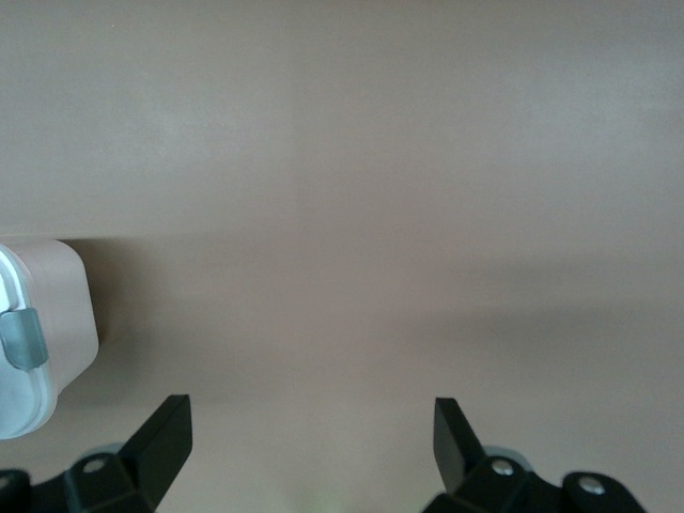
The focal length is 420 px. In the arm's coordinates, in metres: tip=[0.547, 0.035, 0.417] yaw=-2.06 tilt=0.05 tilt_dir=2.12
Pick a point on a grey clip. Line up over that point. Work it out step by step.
Grey clip: at (21, 341)
Where the gripper would land: (342, 252)
Offset right in the image ≈ -0.336 m
Offset up in the image ≈ -0.069 m
Image right, in the arm's axes = (cos(yaw), sin(yaw)) = (cos(-2.06), sin(-2.06)) = (-0.470, -0.883)
Image up, in the arm's axes = (-sin(yaw), cos(yaw)) = (0.883, -0.470)
Move = offset right × image right + offset up × image up = -0.336 × (-0.470, -0.883) + (-0.069) × (0.883, -0.470) = (0.097, 0.329) m
Target = tip + move = (0.547, 0.035) + (0.097, 0.329) = (0.644, 0.364) m
Length of the move = √(0.097² + 0.329²) = 0.343 m
Lined up before the move (within 0.02 m)? 0.343 ≥ 0.02, so no
